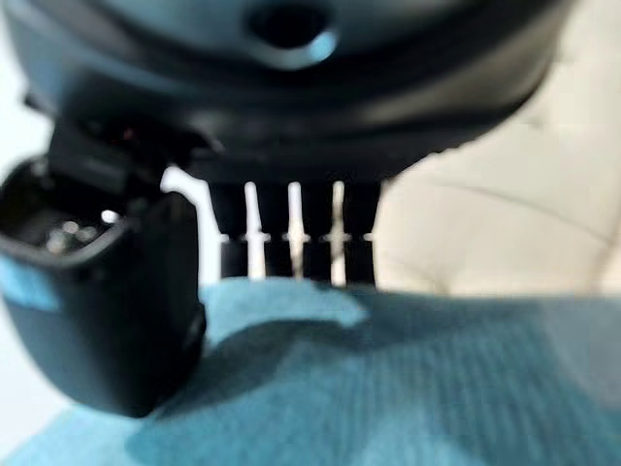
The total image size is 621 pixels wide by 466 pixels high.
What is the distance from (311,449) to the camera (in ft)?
0.213

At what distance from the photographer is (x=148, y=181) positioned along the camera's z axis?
63 millimetres

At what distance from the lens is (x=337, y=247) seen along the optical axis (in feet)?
0.423

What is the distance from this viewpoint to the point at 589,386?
0.285 feet

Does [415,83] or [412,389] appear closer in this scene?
[415,83]

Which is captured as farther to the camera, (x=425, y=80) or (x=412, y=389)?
(x=412, y=389)

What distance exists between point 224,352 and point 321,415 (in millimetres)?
36

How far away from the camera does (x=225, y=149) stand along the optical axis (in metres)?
0.067

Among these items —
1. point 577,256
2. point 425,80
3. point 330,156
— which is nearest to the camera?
point 425,80

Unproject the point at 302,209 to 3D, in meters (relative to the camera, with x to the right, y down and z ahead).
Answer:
(-0.003, -0.014, 0.118)

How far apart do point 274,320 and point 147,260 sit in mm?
50

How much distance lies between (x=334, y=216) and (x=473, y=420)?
83mm

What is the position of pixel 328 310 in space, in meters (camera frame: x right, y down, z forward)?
(0.007, 0.023, 0.100)

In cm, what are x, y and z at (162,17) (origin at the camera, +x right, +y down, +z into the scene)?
(-2.0, -3.1, 4.0)

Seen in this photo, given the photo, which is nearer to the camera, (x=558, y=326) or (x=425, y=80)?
(x=425, y=80)

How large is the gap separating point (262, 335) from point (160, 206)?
0.173ft

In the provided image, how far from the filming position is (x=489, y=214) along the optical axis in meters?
0.428

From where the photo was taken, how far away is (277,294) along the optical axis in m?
0.111

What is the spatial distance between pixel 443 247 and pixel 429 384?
1.217ft

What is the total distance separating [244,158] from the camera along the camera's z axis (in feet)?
0.235

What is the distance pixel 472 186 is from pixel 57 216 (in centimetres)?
49.4

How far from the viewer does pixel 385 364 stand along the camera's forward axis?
10.7 cm

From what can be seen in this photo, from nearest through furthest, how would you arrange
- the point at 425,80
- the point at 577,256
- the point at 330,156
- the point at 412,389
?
the point at 425,80 < the point at 330,156 < the point at 412,389 < the point at 577,256
